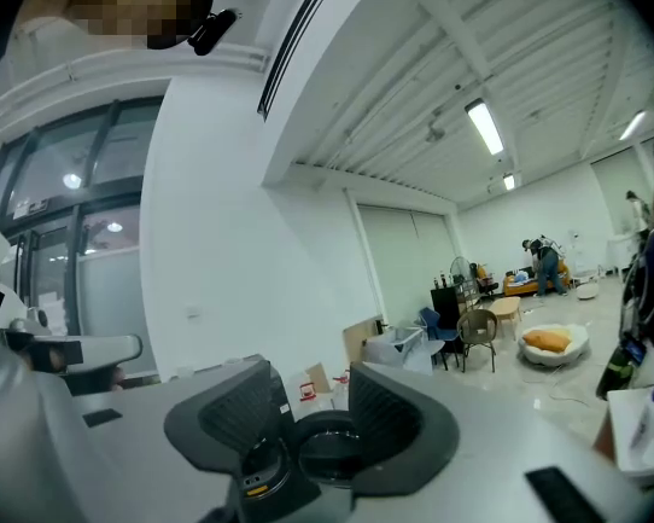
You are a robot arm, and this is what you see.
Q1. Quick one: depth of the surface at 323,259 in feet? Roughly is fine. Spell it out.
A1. Six feet.

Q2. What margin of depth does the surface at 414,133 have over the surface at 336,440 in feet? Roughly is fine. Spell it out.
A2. Four feet.

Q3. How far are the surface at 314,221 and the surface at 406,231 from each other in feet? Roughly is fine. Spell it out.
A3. Seven feet.

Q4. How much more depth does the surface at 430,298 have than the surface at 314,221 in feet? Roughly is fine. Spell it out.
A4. Four feet.

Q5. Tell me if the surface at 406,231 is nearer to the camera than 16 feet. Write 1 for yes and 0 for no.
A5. 1

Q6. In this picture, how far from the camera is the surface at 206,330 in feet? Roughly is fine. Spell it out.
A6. Four feet.

